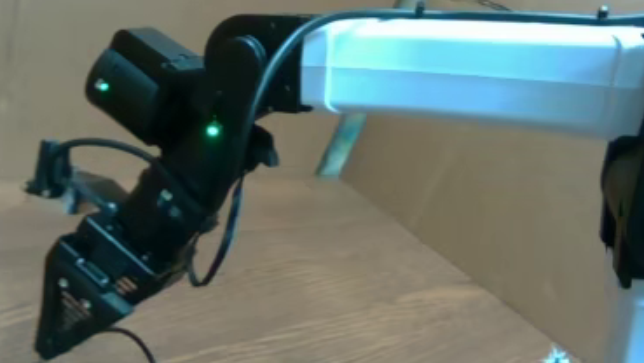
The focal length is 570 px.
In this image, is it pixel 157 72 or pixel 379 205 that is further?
pixel 379 205

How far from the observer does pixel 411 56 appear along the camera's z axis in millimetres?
329

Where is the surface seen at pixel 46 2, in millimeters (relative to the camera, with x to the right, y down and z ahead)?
(-342, -223, 674)

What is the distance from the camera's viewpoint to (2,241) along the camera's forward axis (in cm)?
63.0

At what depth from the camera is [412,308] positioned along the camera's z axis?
88.8 centimetres

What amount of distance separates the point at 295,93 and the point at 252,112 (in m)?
0.029

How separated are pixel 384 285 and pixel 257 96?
0.637 metres

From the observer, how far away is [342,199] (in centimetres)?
117.7

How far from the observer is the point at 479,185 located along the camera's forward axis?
3.514 feet

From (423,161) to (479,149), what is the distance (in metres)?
0.117

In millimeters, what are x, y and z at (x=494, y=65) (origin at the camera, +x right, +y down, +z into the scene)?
(91, -62, 318)

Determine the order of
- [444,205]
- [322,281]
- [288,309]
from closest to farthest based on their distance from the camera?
1. [288,309]
2. [322,281]
3. [444,205]

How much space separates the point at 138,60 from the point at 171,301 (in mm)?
367

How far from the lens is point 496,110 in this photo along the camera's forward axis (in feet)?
1.061

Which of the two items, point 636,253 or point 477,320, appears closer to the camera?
point 636,253

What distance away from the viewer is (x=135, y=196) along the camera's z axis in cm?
38.2

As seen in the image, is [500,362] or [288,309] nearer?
[288,309]

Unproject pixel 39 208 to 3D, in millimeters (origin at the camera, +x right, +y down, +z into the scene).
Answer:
(-378, 36, 720)

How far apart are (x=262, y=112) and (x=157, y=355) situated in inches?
13.55

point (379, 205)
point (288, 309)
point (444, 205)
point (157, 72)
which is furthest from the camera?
point (379, 205)

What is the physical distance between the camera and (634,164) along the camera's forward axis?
30.4cm

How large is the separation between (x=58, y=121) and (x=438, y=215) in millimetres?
711

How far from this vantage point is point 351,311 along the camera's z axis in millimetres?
809
